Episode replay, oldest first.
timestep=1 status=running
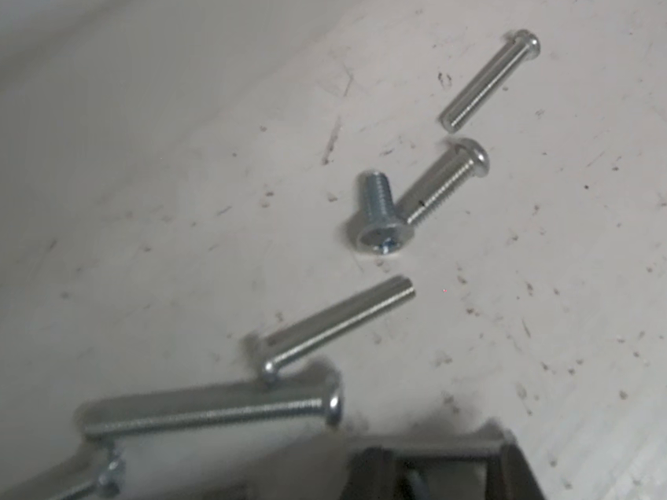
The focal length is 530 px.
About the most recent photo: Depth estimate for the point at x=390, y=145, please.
12.1cm.
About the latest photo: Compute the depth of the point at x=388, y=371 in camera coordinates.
11.0cm.
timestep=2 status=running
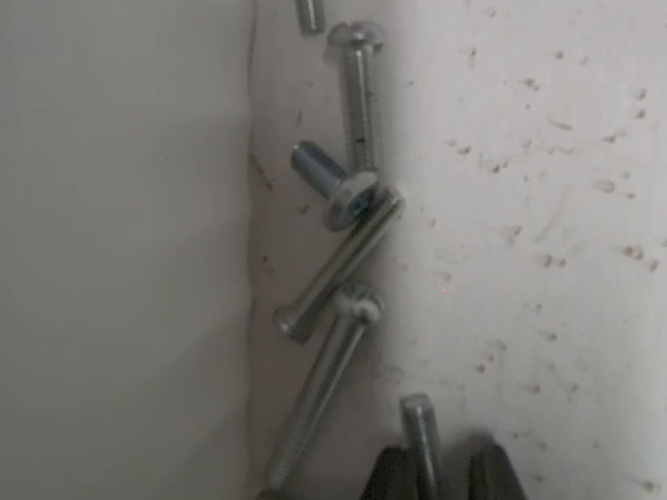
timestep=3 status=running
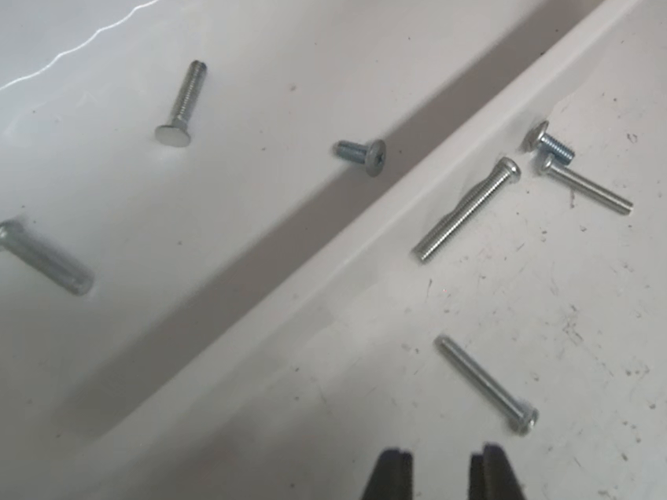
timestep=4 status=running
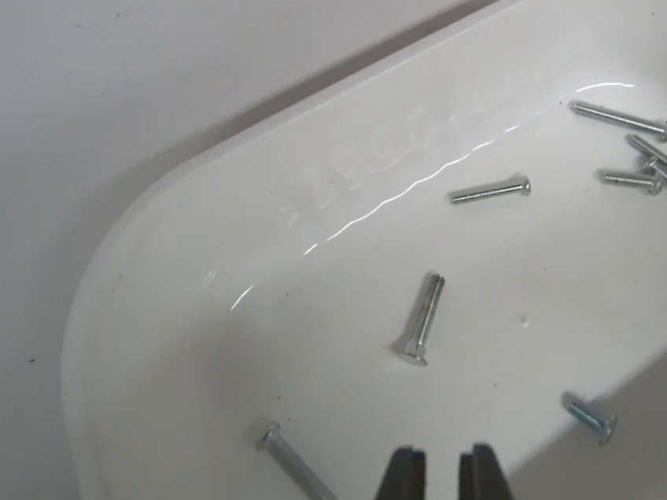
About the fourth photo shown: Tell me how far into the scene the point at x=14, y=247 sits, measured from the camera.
25.0cm.
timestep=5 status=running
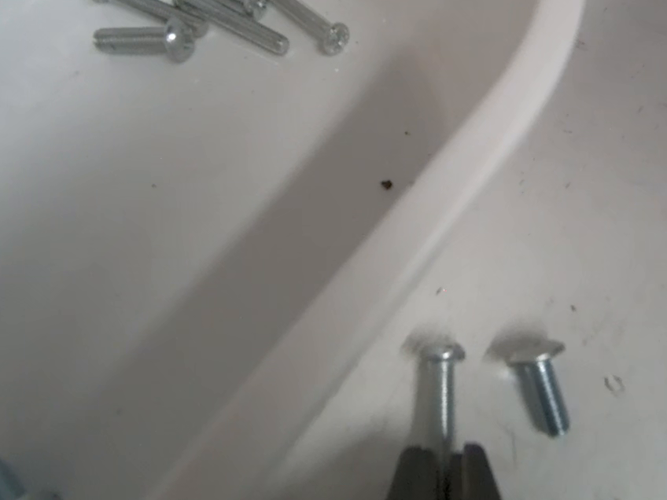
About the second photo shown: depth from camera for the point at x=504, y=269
9.1cm.
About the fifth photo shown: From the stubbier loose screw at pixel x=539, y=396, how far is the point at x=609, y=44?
8.7cm.
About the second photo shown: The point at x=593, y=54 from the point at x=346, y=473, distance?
8.7cm.
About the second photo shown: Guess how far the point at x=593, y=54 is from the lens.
7.6cm.
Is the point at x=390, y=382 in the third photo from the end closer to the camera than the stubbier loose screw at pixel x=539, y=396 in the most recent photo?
No.
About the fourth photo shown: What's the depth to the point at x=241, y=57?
26.3cm.
